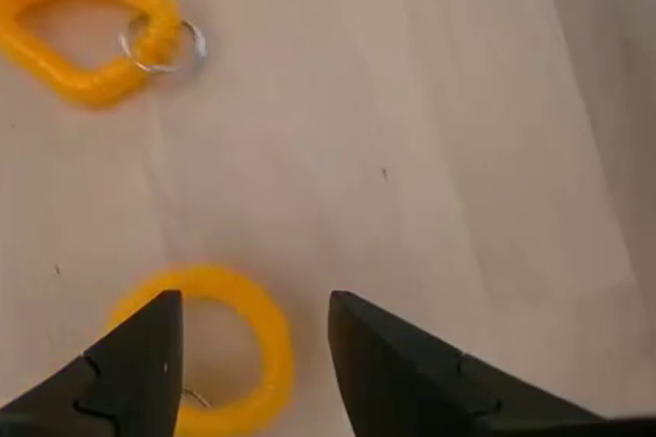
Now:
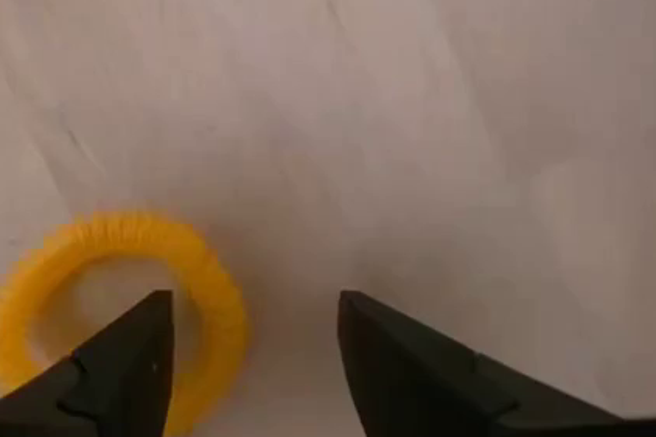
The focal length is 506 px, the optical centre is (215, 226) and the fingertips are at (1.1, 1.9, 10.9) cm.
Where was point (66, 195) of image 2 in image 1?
[171, 260]
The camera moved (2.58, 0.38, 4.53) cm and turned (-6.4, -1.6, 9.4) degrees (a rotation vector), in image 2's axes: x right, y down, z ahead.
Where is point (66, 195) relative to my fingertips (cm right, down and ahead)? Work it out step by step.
Same point in image 1: (171, 260)
Lens distortion: small
Corrected for the turn = (171, 260) rotated by (6.4, 1.6, -9.4) degrees = (187, 209)
Parallax in x = 187 - 66 = 121 px
Pixels from centre = 187 - 215 = -28 px
Depth = (focal length × move right - pixels from centre × move ahead) / parallax = (506 × 2.58 - (-28) × 4.53) / 121 = (1305.48 - (-126.84)) / 121 = 1432.32 / 121 = 11.8 cm
Right of the camera = (x - centre x) × depth / focal length = (66 - 215) × 11.8 / 506 = -3.5 cm
Down from the camera = (y - centre y) × depth / focal length = (195 - 226) × 11.8 / 506 = -0.7 cm
Offset = (right, down, depth) - fingertips = (-3.5, -0.7, 11.8) - (1.1, 1.9, 10.9) = (-4.6, -2.6, 0.9) cm
Is that point where the fingertips would close? no
